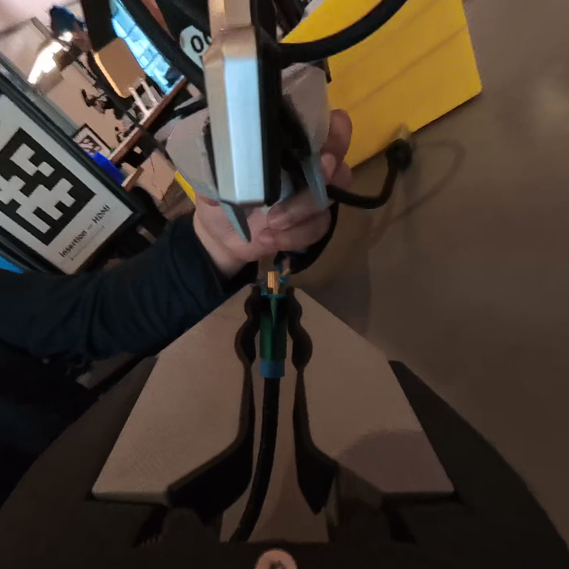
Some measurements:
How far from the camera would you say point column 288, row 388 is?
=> 23.1 cm
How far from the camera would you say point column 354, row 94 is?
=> 31.5 cm
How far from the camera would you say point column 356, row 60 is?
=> 29.9 cm
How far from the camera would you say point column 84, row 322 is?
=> 41.2 cm
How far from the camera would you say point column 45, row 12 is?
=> 478.6 cm
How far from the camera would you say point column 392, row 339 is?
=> 20.5 cm
